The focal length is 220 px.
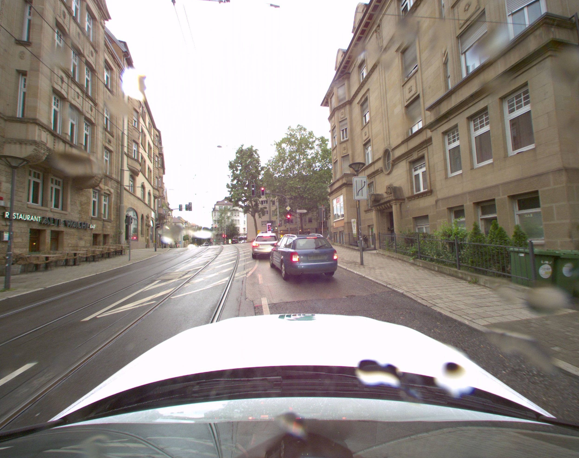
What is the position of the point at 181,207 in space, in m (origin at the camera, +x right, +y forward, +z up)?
(-15.95, 33.72, 3.10)

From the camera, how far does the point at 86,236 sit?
1534 centimetres

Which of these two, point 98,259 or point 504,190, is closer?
point 504,190

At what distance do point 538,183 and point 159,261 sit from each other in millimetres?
17743

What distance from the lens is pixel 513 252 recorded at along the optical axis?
5157mm

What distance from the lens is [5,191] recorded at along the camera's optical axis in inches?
387

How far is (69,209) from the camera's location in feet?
44.9

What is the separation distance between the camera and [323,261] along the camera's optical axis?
680 cm

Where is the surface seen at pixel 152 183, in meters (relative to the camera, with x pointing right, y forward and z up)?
(-20.11, 33.48, 6.57)

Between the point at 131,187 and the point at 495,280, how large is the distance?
29.1 metres

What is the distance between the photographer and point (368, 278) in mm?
7163

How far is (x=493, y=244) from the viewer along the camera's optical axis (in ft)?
17.8

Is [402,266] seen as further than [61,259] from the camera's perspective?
No

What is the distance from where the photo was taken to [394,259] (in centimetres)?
1019

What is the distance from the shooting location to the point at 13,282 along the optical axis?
7.47 meters

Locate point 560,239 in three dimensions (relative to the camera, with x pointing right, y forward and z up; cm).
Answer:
(710, 573, -28)

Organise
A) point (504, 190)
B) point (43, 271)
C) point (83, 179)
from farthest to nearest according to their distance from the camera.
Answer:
1. point (83, 179)
2. point (43, 271)
3. point (504, 190)

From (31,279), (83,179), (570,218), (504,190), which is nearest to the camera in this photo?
(570,218)

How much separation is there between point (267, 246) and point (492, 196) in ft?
32.5

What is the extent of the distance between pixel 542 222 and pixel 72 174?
21815 mm

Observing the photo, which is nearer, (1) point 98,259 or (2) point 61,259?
(2) point 61,259

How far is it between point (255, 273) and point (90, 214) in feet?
47.9

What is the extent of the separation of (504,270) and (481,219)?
3181 millimetres
